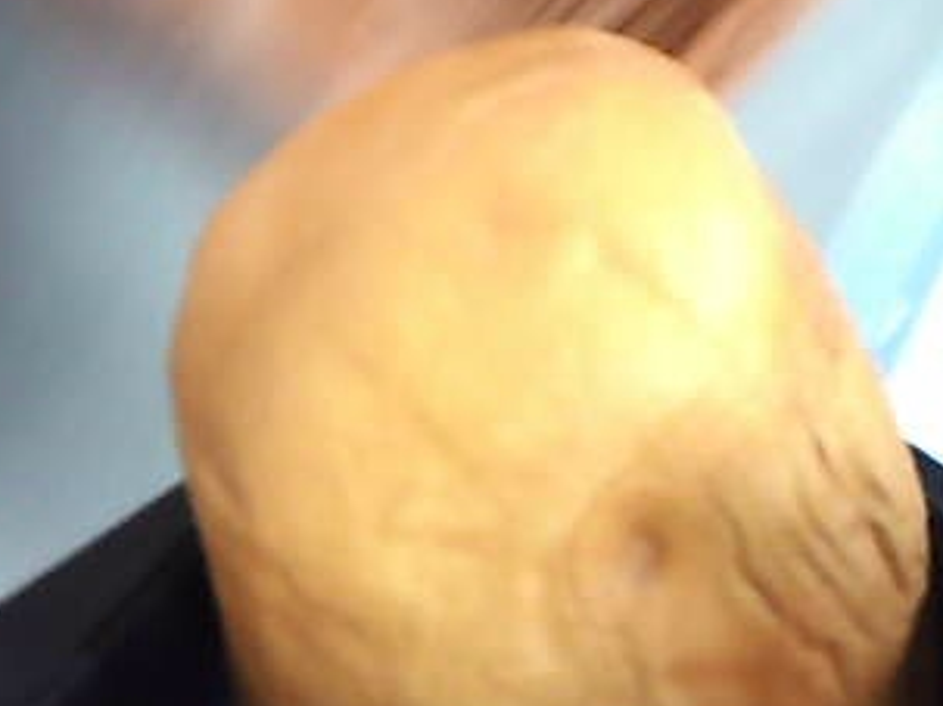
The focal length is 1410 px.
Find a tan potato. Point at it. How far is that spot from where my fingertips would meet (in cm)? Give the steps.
Where the fingertips would meet: pixel (570, 486), depth: about 13.3 cm
Tan potato: pixel (558, 492), depth: about 8.8 cm
Forward = object depth - fingertip depth = 8.8 - 13.3 = -4.5 cm
Right of the fingertips: about -0.1 cm
Down from the fingertips: about -0.9 cm
Straight-line distance = sqrt(forward^2 + right^2 + down^2) = sqrt((-4.5)^2 + (-0.1)^2 + (-0.9)^2) = 4.6 cm
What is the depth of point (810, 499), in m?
0.092
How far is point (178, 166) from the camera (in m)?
0.321
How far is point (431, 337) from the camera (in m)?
0.088
